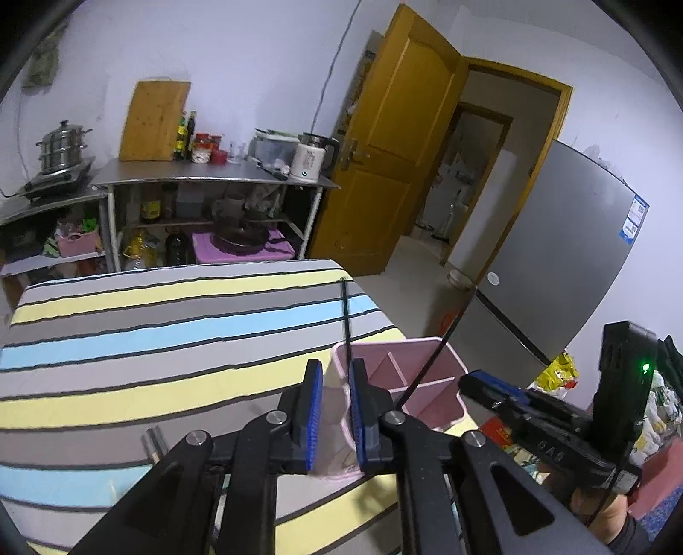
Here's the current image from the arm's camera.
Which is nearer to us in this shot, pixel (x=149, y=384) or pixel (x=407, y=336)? Pixel (x=149, y=384).
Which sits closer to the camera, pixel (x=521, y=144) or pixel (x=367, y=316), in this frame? Pixel (x=367, y=316).
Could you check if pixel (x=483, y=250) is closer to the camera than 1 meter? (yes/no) No.
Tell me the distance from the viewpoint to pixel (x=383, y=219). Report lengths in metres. 1.78 meters.
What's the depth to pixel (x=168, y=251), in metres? 1.25 meters.
